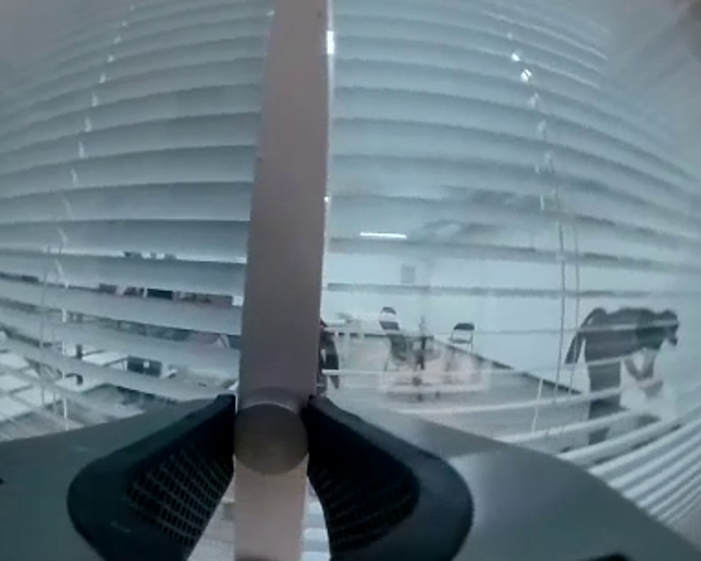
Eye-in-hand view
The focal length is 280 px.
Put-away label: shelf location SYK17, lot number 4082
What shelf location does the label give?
SYK17

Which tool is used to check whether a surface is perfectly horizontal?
A spirit level

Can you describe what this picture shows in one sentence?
A gripper's two dark fingers are on either side of a grey knob on an upright pale bar, in front of glass with blinds, with chairs, tables and a person bending over also visible.

For this image, is the point at column 284, row 159 less than 4.9cm away from the camera?
no

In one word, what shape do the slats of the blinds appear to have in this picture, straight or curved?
Curved

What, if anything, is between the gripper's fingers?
A grey knob on an upright bar

